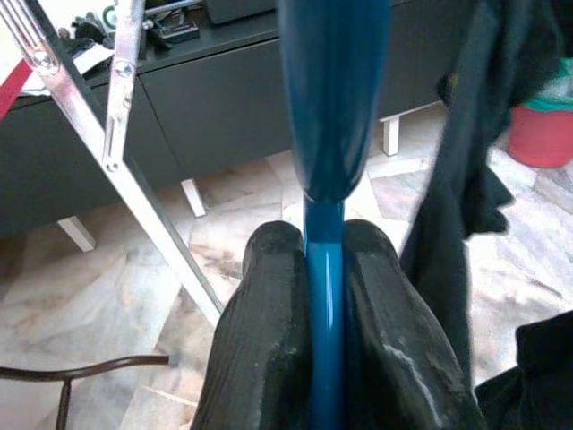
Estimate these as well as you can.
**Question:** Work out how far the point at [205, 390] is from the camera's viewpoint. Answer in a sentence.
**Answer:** The point at [205, 390] has a depth from the camera of 5.8 centimetres.

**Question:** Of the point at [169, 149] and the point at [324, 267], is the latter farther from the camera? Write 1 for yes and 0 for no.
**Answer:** 0

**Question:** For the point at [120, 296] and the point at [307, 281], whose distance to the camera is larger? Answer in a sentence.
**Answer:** Of the point at [120, 296] and the point at [307, 281], the one farther from the camera is the point at [120, 296].

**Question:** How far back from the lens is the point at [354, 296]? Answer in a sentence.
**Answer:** The camera sees the point at [354, 296] at a depth of 6.8 centimetres.

